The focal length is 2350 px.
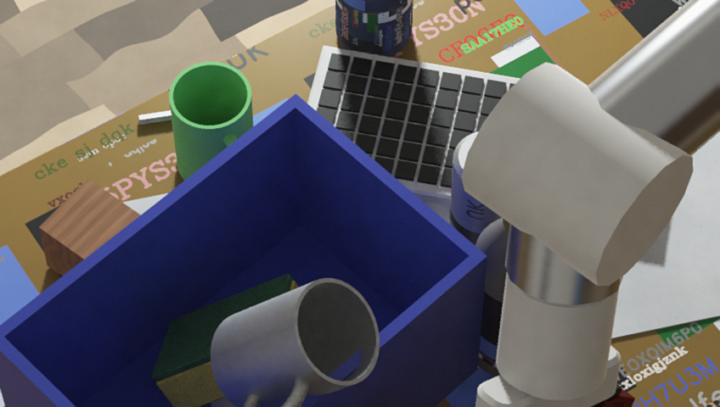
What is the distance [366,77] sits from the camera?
1.963m

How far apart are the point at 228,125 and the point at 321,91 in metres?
0.133

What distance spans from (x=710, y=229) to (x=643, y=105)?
0.546 metres

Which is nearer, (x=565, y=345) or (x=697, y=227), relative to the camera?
(x=565, y=345)

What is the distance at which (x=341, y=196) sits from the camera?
1.798 meters

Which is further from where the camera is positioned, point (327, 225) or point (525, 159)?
point (327, 225)

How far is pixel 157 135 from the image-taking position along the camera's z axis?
195.4cm

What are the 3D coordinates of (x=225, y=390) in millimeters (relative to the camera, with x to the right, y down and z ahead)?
(-95, 132, 1654)

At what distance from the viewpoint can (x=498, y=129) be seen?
137.1 cm

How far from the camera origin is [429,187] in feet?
6.256

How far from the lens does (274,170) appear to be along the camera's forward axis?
1.802 m

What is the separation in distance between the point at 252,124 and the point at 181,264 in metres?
0.158

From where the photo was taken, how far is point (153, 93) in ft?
9.063

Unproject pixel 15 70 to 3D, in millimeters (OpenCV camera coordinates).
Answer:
(-407, -157, 2781)

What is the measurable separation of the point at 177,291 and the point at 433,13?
373mm

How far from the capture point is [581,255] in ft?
4.472

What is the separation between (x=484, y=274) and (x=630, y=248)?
0.327m

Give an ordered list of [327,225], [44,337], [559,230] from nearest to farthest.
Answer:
[559,230], [44,337], [327,225]

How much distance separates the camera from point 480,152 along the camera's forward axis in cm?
137.8

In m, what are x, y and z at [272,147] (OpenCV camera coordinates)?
(-0.066, -0.043, 1.774)

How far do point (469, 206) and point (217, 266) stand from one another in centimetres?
20.5

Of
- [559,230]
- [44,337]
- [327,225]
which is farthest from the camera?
[327,225]

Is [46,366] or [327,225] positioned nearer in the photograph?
[46,366]
